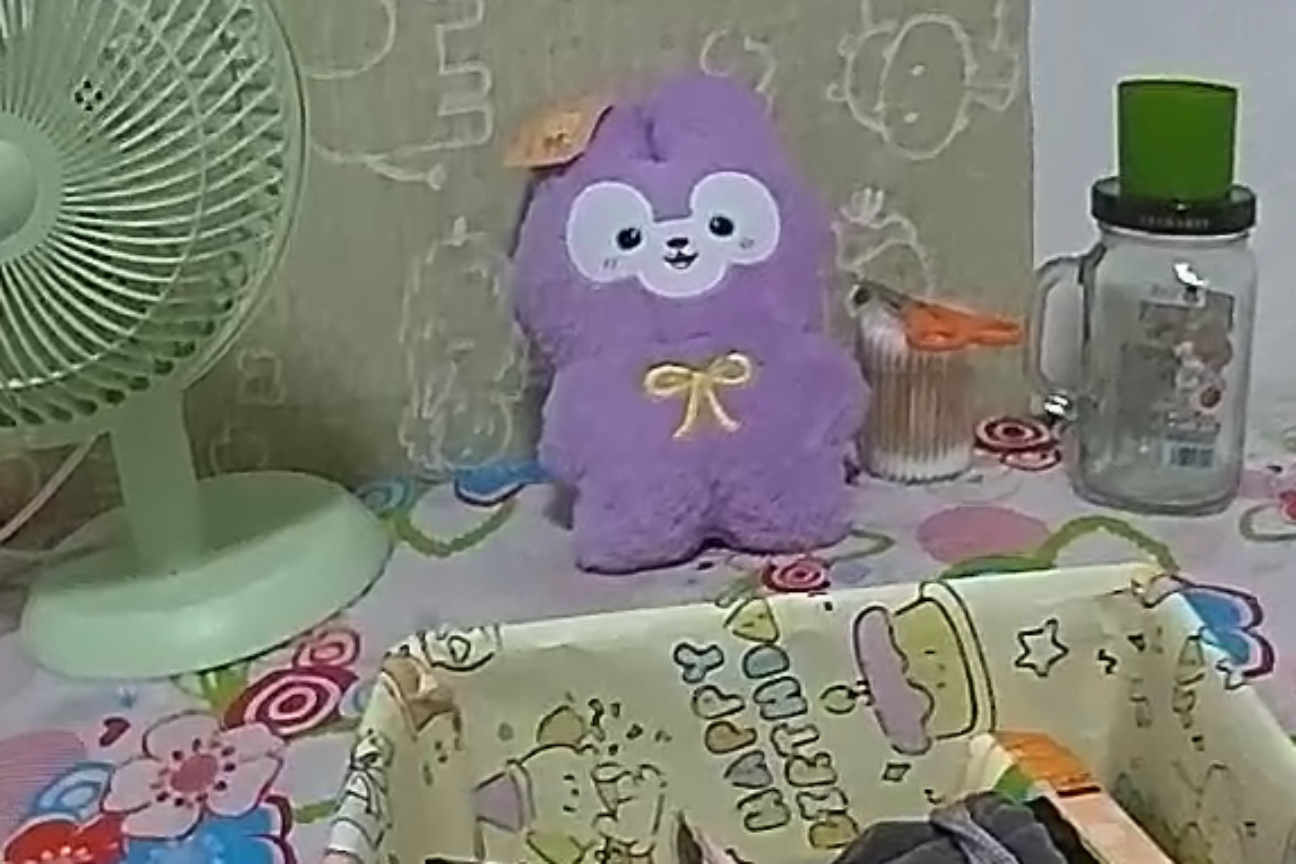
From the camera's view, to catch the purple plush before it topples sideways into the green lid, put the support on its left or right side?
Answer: Right
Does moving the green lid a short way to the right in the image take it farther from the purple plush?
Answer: Yes
